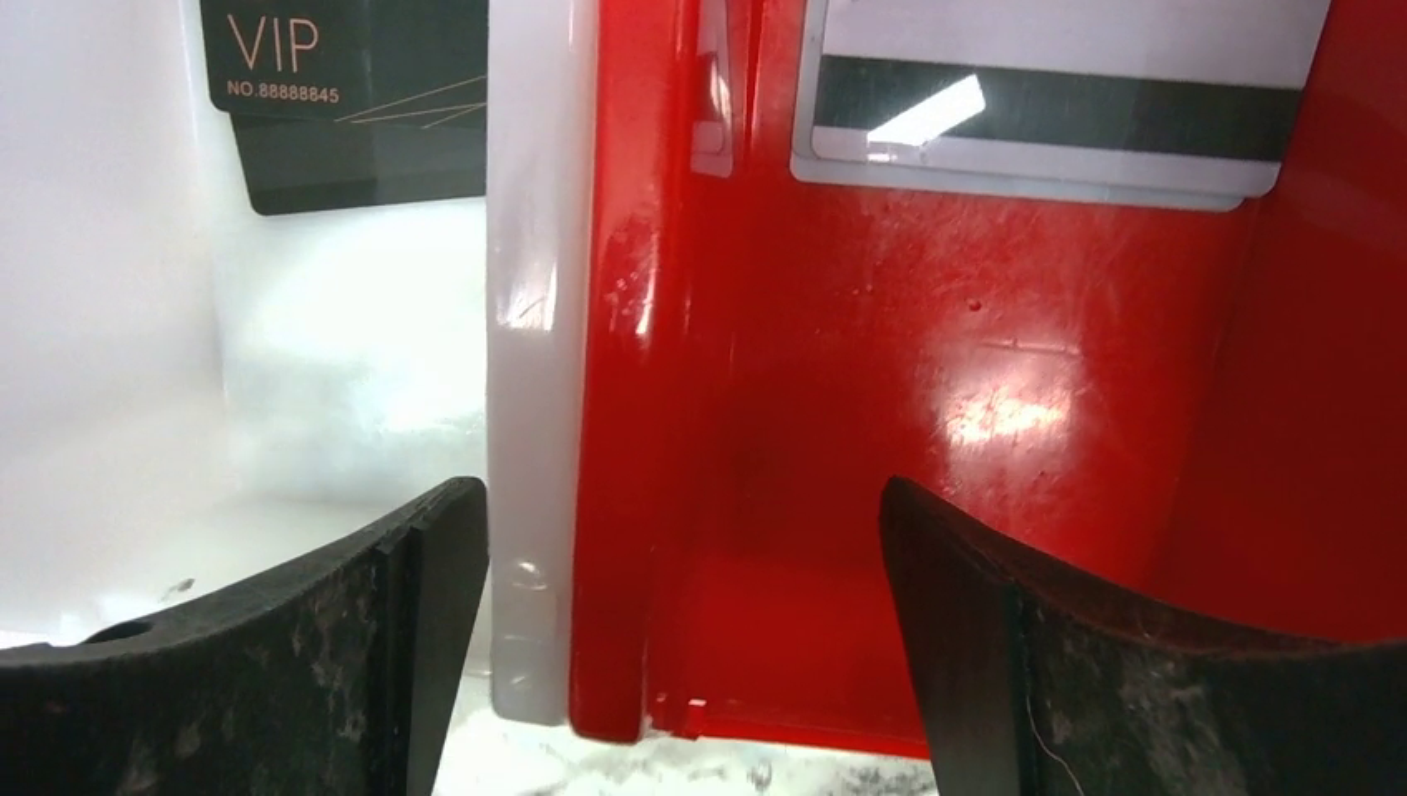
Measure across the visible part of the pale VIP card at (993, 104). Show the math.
Actual size ≈ 8.9 cm
Opposite edges: (798, 104), (1298, 104)
Size in the image = 1298 − 798 = 500 px
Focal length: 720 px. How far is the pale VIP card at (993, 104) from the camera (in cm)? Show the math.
Depth = focal length × actual size / size in the image = 720 × 8.9 / 500 = 12.8 cm
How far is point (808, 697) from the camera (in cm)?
16.2
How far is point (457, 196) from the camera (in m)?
0.153
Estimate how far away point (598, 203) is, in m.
0.098
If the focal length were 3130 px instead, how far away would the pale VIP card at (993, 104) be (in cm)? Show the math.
Depth = focal length × actual size / size in the image = 3130 × 8.9 / 500 = 55.7 cm
